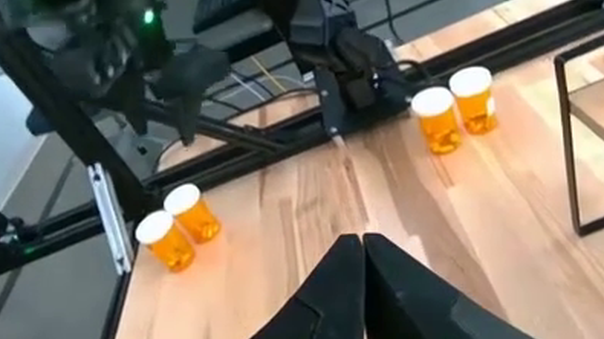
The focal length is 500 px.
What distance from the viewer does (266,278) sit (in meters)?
0.540

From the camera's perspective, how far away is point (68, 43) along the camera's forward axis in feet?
1.399

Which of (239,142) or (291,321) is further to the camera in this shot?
(239,142)

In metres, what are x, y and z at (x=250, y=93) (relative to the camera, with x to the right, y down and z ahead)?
(-0.093, -0.138, 0.903)

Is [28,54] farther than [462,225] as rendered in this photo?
Yes

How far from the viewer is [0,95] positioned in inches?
114.92

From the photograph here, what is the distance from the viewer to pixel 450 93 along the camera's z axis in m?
0.548

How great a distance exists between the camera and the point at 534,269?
41.4cm

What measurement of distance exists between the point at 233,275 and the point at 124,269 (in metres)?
0.178

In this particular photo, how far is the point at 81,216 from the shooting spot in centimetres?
77.9

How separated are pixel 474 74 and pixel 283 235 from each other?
287 millimetres

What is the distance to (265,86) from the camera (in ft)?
2.973

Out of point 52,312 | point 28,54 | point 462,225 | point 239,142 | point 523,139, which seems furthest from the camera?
point 52,312

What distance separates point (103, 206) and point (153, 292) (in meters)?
0.154

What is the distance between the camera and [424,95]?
55.8cm

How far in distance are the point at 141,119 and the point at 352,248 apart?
0.473 metres

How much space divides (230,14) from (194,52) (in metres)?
0.666

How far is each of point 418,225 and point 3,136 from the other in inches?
121.56

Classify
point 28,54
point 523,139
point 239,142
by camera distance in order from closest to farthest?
point 523,139 < point 28,54 < point 239,142

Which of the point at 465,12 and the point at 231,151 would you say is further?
the point at 465,12

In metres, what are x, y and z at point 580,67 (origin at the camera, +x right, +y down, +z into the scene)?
(0.338, -0.123, 0.583)

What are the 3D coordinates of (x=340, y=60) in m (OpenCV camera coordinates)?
(0.049, -0.139, 0.628)

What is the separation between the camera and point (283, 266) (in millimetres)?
543
